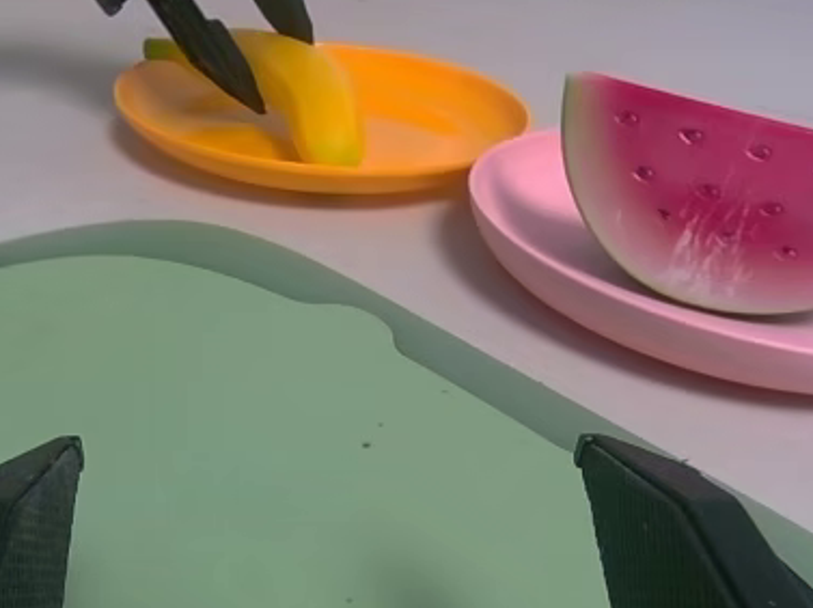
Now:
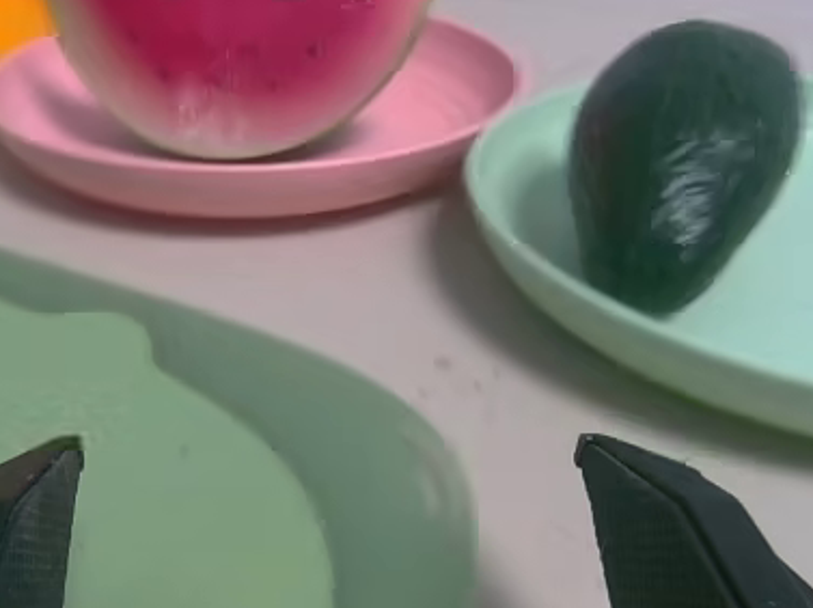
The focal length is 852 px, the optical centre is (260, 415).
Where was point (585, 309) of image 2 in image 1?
out of view
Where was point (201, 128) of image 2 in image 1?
[691, 273]
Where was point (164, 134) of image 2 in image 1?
[648, 270]
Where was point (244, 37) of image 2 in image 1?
[769, 198]
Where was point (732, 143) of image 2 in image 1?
out of view
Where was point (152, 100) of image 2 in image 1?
[645, 235]
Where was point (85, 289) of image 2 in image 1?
[568, 417]
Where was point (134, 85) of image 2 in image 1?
[633, 219]
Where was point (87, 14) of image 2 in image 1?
[605, 144]
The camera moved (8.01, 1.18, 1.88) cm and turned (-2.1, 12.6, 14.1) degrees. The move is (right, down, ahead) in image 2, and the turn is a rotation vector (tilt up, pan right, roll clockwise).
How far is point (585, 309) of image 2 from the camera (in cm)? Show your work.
In image 1: out of view, so can't triangulate
Depth ≈ 18.4 cm
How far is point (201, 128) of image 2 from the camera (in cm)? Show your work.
In image 1: (691, 273)
Lens distortion: small
Corrected for the turn = (691, 273) rotated by (2.1, -12.6, -14.1) degrees = (434, 181)
Parallax in x = 434 - 201 = 233 px
Pixels from centre = 434 - 260 = 174 px
Depth = (focal length · move right - pixels from centre · move ahead) / parallax = (852 · 8.01 - 174 · 1.88) / 233 = (6824.52 - 327.12) / 233 = 6497.4 / 233 = 27.9 cm
